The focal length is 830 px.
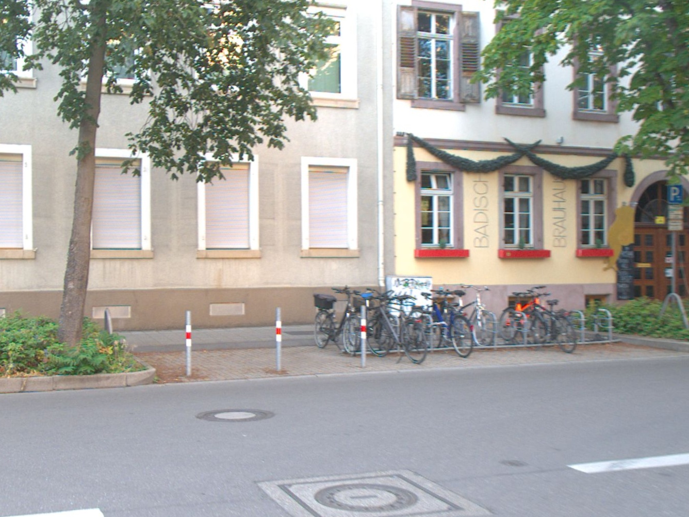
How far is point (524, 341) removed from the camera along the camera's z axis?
16.8m

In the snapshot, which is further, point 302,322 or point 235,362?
point 302,322

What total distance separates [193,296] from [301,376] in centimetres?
687

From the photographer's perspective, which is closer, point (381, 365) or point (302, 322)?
point (381, 365)

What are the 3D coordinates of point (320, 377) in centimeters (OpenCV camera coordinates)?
(-36, 166, 1213)

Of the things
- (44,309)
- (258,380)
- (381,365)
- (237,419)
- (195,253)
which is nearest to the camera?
(237,419)

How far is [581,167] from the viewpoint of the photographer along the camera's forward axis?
22772 millimetres

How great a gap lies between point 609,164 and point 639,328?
6784 mm

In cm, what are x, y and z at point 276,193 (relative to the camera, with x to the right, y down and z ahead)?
(-161, -145, 1945)

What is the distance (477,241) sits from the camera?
71.1 ft

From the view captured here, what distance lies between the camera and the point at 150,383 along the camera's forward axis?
38.5 ft

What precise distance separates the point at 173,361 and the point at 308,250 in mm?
6337

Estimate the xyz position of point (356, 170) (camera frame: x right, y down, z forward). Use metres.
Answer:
(0.29, -2.05, 20.29)

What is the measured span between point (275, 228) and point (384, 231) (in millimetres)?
2795

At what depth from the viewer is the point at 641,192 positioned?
27079 millimetres

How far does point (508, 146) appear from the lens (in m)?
22.0

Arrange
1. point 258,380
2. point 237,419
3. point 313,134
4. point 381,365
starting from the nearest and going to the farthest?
point 237,419 < point 258,380 < point 381,365 < point 313,134

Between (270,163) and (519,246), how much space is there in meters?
6.96

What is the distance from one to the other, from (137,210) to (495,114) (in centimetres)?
959

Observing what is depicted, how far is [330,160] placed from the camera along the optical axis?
20026 millimetres

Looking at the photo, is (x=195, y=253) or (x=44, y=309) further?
(x=195, y=253)

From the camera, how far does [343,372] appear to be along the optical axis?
12.8 meters

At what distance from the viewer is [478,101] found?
21587 millimetres
